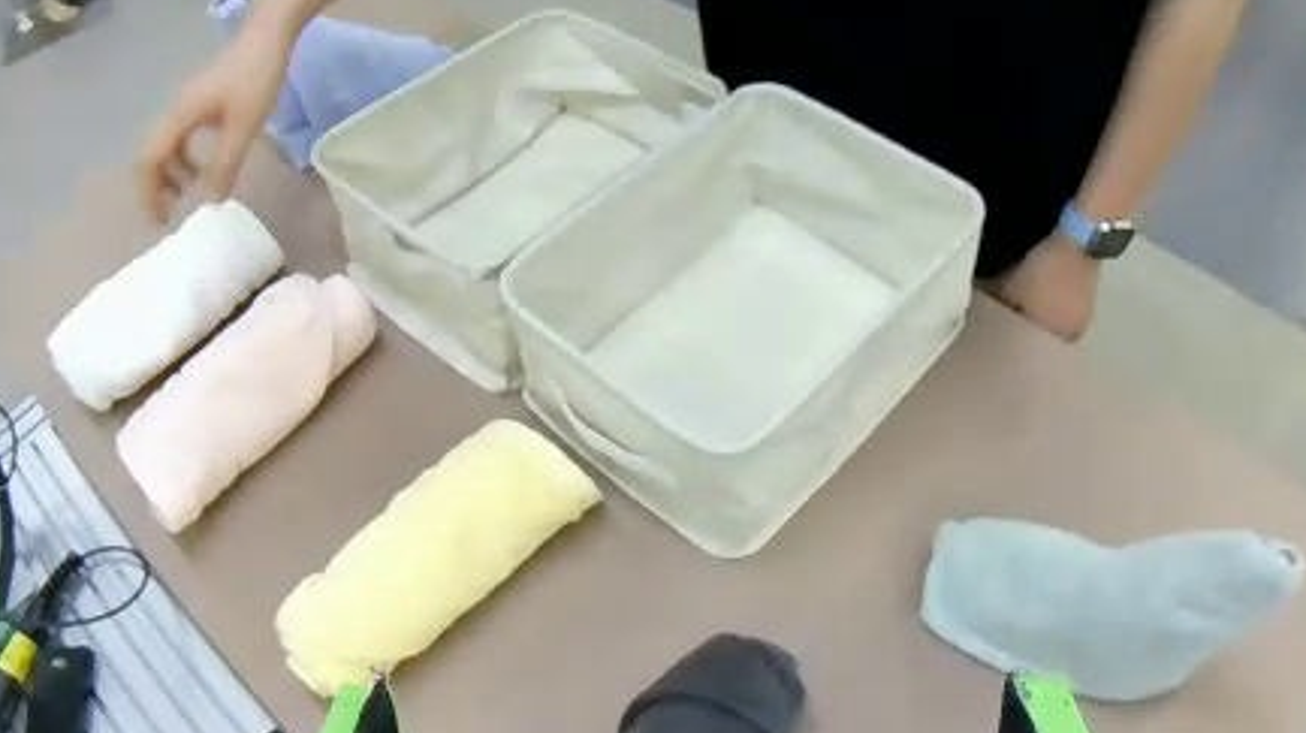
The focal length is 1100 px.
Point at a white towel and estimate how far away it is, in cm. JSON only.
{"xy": [125, 333], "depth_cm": 80.8}
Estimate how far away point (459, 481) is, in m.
0.69
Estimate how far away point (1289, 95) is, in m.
2.38
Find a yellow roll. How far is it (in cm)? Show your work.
Location: (465, 523)
Edges: (294, 672), (555, 448)
Apparent span = √((555 - 294)² + (672 - 448)²) = 344 px
Physical span ≈ 22.4 cm
Depth = focal length · physical span / apparent span = 1100 · 22.4 / 344 = 71.6 cm
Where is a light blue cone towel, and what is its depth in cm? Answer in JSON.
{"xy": [1123, 619], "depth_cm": 57.1}
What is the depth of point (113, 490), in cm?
78.6
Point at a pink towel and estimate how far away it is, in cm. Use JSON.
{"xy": [260, 378], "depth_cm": 76.0}
